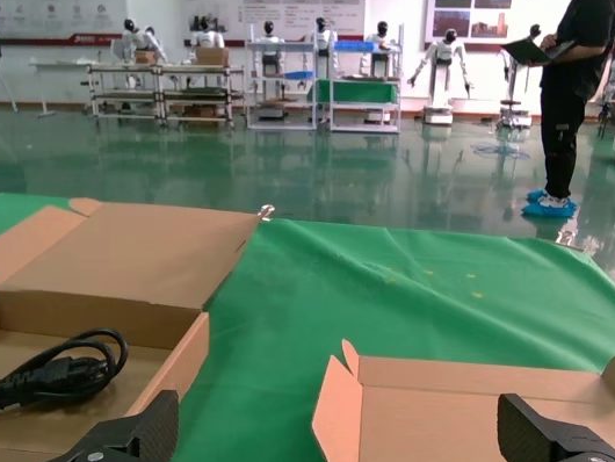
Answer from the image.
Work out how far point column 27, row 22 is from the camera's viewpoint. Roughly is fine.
The camera is 553 centimetres from point column 27, row 22.
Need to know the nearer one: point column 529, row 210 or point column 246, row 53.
point column 529, row 210
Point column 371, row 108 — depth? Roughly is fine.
I'd say 481 centimetres.
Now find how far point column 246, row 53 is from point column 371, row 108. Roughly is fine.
They're about 161 centimetres apart.
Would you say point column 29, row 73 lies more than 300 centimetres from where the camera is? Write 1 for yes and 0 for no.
1
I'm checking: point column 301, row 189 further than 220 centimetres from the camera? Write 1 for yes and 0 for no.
1
